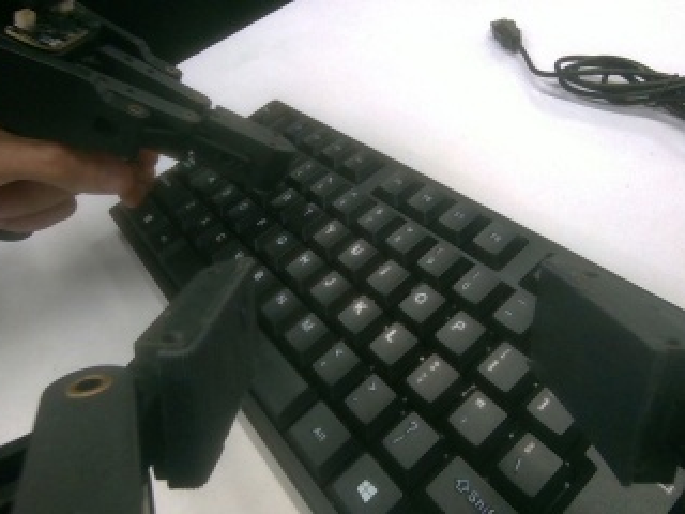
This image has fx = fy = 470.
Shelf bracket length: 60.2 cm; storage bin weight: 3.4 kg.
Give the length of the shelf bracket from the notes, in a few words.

60.2 cm

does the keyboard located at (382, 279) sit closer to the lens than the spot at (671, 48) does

Yep

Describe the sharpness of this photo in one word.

Soft

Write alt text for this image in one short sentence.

A black keyboard and a coiled cable on a white table, seen past dark gripper jaws.

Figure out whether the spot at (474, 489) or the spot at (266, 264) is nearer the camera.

spot at (474, 489)

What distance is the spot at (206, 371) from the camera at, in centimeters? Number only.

7.2

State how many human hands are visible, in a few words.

One hand

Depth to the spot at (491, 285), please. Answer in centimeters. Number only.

16.8

